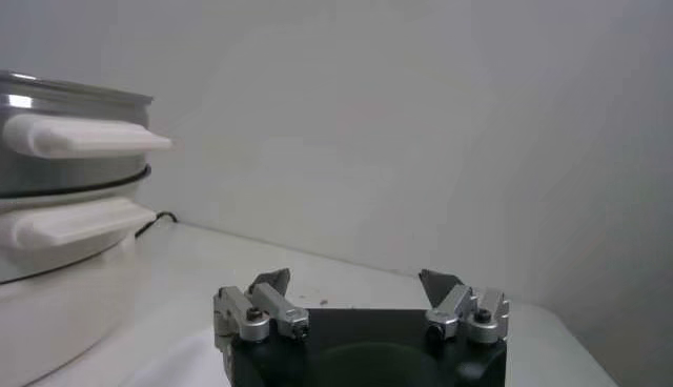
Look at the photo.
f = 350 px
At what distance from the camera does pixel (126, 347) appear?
31.1 centimetres
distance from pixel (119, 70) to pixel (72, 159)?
49.9 centimetres
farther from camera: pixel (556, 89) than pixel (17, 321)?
Yep
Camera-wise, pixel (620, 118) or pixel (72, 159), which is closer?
Pixel (72, 159)
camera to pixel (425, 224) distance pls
56.4 centimetres
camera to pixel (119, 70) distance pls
62.9 centimetres
